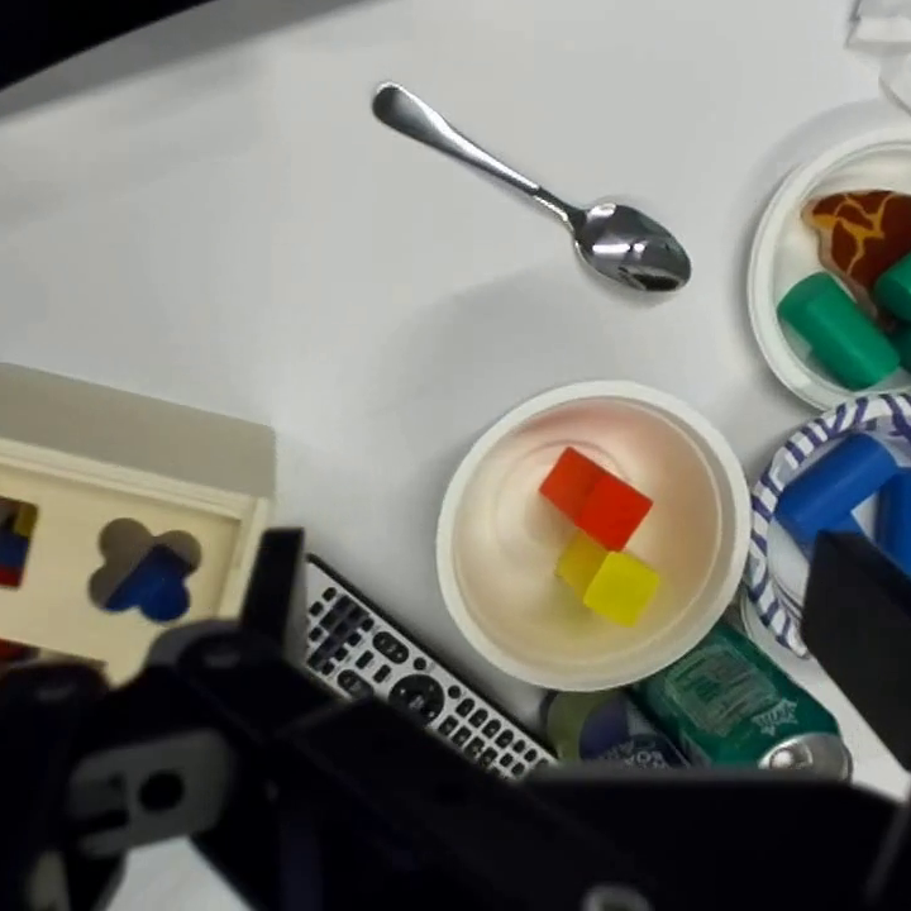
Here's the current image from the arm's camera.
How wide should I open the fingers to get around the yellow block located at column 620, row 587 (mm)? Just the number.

29

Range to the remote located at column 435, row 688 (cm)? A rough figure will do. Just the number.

49

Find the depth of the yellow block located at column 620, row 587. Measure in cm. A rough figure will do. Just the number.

44

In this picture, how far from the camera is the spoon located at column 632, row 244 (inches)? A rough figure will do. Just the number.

18

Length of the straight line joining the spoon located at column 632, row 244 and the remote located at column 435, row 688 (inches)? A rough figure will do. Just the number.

10

